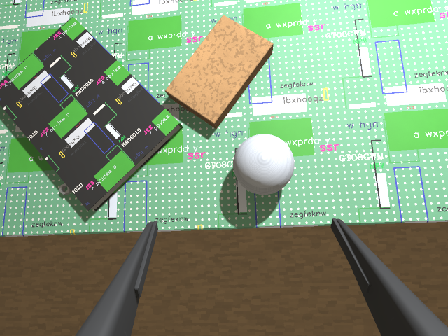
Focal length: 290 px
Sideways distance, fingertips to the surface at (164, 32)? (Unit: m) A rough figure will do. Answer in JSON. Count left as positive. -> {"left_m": 0.08}
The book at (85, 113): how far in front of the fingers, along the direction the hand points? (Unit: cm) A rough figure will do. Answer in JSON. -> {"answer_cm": 28}
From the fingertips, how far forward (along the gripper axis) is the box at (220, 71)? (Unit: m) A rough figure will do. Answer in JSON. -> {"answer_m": 0.28}
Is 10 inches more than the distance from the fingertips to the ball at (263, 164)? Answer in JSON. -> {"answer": true}
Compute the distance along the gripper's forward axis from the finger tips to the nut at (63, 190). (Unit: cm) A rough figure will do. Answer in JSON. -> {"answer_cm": 23}
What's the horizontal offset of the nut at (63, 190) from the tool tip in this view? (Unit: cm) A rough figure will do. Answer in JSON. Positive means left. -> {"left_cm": 21}
